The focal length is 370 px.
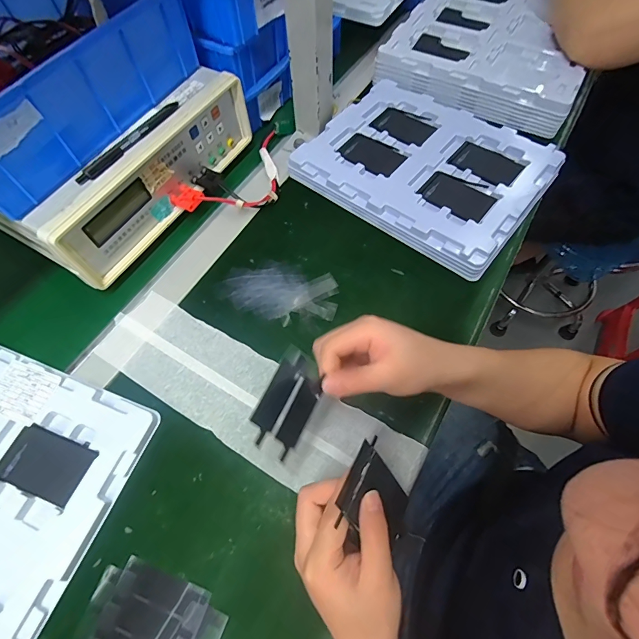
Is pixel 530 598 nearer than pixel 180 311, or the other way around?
pixel 530 598

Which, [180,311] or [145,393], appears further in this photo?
[180,311]

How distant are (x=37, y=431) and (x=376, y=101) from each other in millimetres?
564

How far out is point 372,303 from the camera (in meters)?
0.413

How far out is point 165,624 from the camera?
0.286m

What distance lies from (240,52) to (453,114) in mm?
280

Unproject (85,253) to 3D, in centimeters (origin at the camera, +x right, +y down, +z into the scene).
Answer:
(-24.1, -6.8, 38.5)

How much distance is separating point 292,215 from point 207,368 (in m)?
0.218

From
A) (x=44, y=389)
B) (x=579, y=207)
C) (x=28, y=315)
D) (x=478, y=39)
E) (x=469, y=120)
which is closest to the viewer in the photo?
(x=44, y=389)

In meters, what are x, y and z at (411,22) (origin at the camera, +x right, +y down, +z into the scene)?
(0.140, -0.455, 0.571)

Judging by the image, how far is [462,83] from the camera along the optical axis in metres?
0.520

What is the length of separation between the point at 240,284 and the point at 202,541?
0.832 feet

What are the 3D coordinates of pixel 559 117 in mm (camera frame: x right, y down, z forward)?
(315, -265, 490)

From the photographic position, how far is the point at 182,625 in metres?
0.286

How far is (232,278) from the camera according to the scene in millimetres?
431

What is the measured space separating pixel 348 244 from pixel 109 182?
0.261 m

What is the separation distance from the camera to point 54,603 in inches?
11.49

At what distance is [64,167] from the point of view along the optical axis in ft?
1.176

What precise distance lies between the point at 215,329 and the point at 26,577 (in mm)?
252

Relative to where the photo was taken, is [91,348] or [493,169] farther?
[493,169]

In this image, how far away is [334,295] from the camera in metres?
0.416

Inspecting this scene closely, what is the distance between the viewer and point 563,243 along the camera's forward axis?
84.7cm

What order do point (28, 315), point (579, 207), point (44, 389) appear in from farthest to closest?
point (579, 207) → point (28, 315) → point (44, 389)
